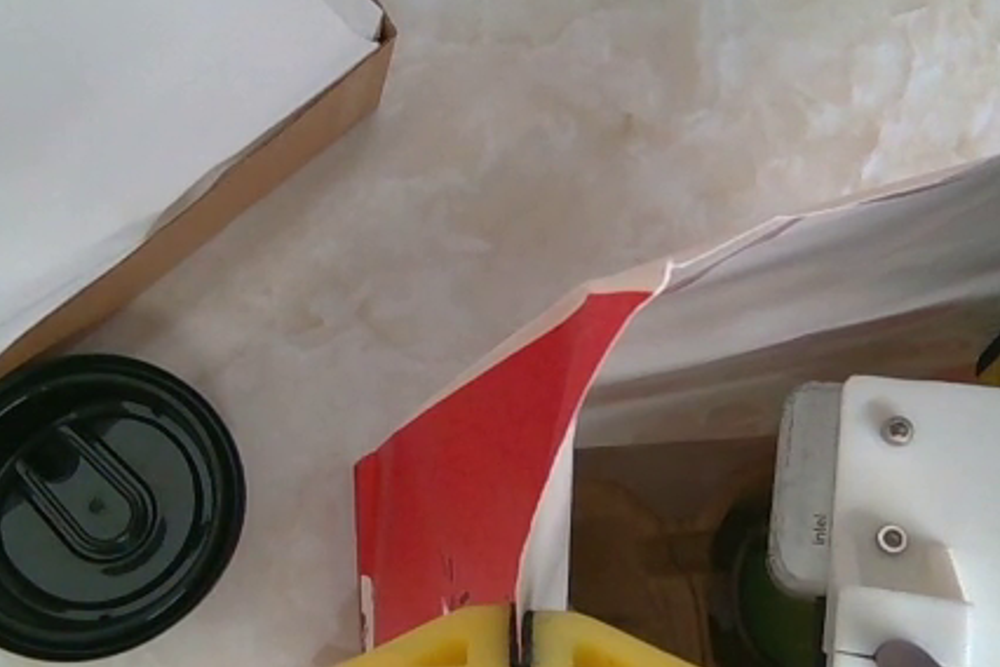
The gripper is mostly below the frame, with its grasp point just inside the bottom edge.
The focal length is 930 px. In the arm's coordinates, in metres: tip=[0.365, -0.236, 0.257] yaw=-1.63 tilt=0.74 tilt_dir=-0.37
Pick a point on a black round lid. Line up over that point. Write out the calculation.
Black round lid: pixel (85, 484)
Spot straight below the gripper: (331, 583)
Offset right in the picture ≈ -0.079 m
Offset up in the picture ≈ 0.030 m
Picture right, in the arm's axes = (cos(yaw), sin(yaw)) = (cos(-1.63), sin(-1.63)) = (-0.059, -0.998)
Picture up, in the arm's axes = (-sin(yaw), cos(yaw)) = (0.998, -0.059)
Move = offset right × picture right + offset up × picture up = -0.079 × (-0.059, -0.998) + 0.030 × (0.998, -0.059) = (0.035, 0.077) m
Target = tip + move = (0.365, -0.236) + (0.035, 0.077) = (0.400, -0.159) m
Length of the move = √(0.035² + 0.077²) = 0.085 m
Lined up to begin with (within 0.02 m)? 0.085 ≥ 0.02, so no
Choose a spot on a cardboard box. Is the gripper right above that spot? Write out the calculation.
Cardboard box: pixel (325, 120)
Spot straight below the gripper: (331, 583)
Offset right in the picture ≈ -0.013 m
Offset up in the picture ≈ 0.156 m
Picture right, in the arm's axes = (cos(yaw), sin(yaw)) = (cos(-1.63), sin(-1.63)) = (-0.059, -0.998)
Picture up, in the arm's axes = (-sin(yaw), cos(yaw)) = (0.998, -0.059)
Move = offset right × picture right + offset up × picture up = -0.013 × (-0.059, -0.998) + 0.156 × (0.998, -0.059) = (0.156, 0.004) m
Target = tip + move = (0.365, -0.236) + (0.156, 0.004) = (0.521, -0.232) m
Length of the move = √(0.156² + 0.004²) = 0.156 m
Lined up (within 0.02 m)? 0.156 ≥ 0.02, so no
